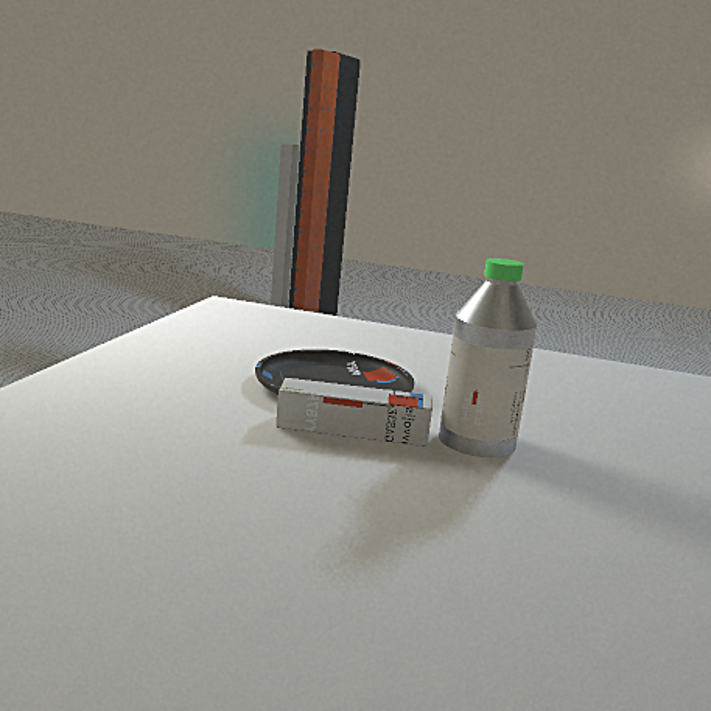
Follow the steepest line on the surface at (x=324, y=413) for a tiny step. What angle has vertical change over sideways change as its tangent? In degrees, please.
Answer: 90
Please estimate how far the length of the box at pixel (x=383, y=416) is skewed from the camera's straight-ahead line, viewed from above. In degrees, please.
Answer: 87
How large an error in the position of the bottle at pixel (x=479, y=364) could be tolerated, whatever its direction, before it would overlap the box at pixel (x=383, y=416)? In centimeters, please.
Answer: 1.0
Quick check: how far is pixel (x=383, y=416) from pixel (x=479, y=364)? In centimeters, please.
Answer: 9.2
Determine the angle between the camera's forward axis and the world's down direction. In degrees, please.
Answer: 73
